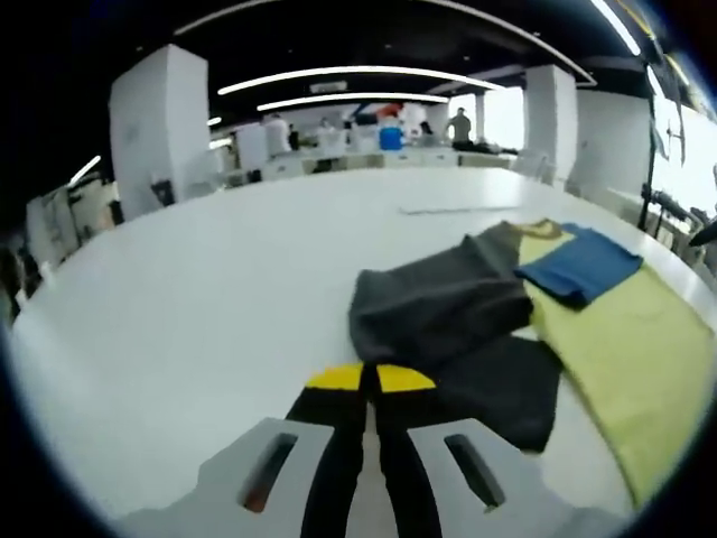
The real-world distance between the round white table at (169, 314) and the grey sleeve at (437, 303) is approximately 26.6 cm.
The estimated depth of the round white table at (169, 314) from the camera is 18.6 cm.
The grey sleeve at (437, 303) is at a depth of 16.9 cm.
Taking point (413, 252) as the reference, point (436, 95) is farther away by 521.6 cm.
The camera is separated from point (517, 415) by 9.5 cm.
